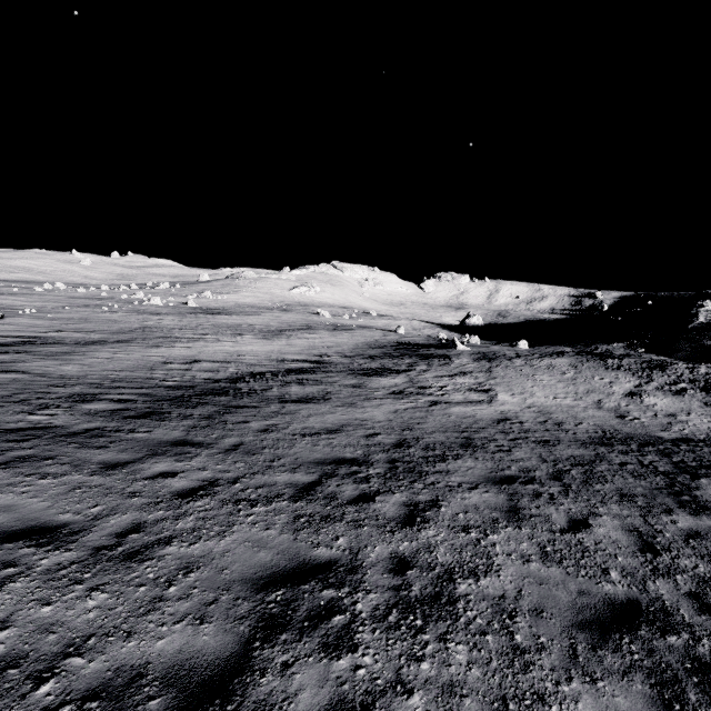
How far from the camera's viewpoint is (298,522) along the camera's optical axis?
6043mm

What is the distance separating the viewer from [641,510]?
24.7ft

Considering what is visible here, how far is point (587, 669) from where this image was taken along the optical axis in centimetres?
372

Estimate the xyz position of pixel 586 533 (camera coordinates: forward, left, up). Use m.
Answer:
(6.42, -4.16, -3.22)

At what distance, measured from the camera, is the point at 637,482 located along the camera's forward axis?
29.7ft

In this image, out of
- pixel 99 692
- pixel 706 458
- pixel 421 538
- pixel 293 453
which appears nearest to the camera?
pixel 99 692

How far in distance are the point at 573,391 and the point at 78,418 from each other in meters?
23.1

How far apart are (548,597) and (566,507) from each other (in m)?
3.22

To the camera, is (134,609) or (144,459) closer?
(134,609)

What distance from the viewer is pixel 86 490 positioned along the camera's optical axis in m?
6.46

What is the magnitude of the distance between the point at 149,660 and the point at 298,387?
1424 centimetres

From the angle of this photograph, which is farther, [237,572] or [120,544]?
[120,544]

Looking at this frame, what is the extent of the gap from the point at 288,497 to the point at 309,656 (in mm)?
3404

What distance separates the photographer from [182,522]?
5.76 metres

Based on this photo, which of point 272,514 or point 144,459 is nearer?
point 272,514

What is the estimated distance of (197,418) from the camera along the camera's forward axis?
453 inches

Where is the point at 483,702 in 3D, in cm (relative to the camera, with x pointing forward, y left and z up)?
(329, -119, -321)

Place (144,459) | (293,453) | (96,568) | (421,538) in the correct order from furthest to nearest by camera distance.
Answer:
(293,453)
(144,459)
(421,538)
(96,568)

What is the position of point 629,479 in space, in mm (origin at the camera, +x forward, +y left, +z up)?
(9250, -7125, -3223)

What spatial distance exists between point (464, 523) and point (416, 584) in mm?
2038

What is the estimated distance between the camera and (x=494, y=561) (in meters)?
5.41

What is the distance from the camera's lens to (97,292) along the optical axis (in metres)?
70.1

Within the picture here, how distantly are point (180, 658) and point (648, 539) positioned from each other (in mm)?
7575
